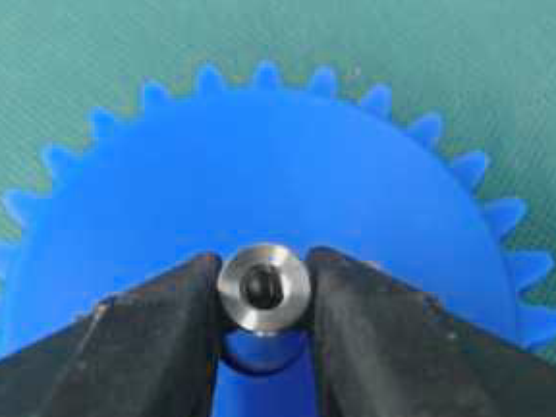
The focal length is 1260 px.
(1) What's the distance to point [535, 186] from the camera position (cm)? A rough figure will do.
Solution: 22cm
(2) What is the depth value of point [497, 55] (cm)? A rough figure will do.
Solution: 22cm
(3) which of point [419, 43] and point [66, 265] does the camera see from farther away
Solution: point [419, 43]
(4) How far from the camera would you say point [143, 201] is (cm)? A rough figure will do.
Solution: 18cm
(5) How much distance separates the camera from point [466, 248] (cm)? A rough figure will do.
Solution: 18cm
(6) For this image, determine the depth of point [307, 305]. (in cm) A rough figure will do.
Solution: 16cm
